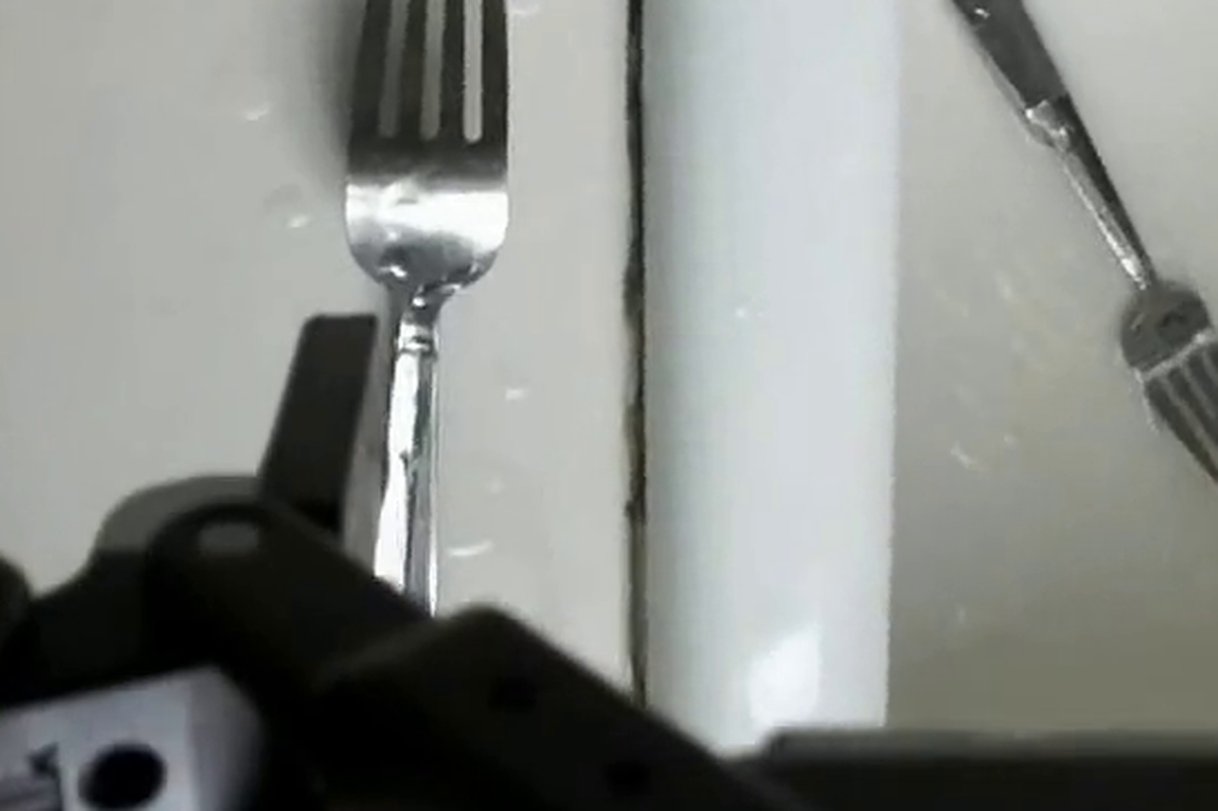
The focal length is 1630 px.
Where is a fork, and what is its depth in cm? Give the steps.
Position in the image: (430, 43)
Opposite edges: (346, 225), (506, 225)
Size in pixels = 506 - 346 = 160 px
Real size ≈ 2.7 cm
Distance from the camera = focal length × real size / size in pixels = 1630 × 2.7 / 160 = 27.5 cm
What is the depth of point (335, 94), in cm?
27.8
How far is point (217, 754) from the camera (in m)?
0.12
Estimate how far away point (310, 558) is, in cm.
11.3
